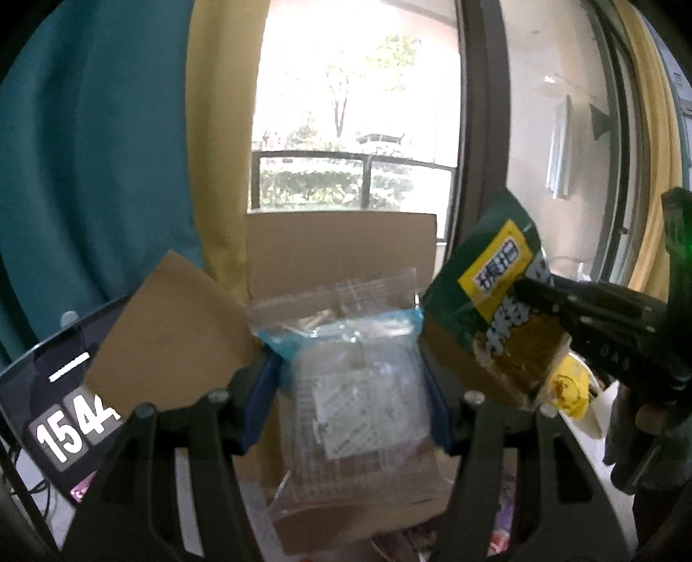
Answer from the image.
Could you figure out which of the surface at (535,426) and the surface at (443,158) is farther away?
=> the surface at (443,158)
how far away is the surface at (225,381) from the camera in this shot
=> 175 mm
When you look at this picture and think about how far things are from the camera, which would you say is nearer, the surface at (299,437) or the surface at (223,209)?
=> the surface at (299,437)
